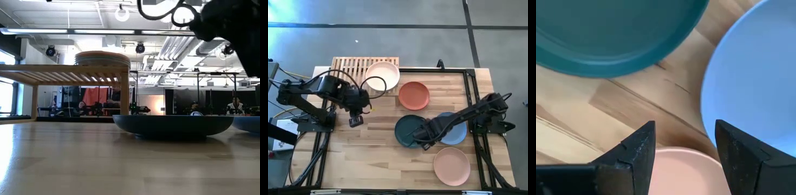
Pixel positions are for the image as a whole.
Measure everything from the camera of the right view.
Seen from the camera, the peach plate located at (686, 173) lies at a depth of 9.9 in.
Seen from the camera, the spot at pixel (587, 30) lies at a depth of 6.2 in.
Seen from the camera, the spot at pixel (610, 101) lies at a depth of 7.8 in.
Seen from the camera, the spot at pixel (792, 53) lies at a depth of 7.5 in.
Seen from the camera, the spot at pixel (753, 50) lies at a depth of 7.3 in.
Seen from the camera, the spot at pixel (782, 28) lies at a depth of 7.0 in.
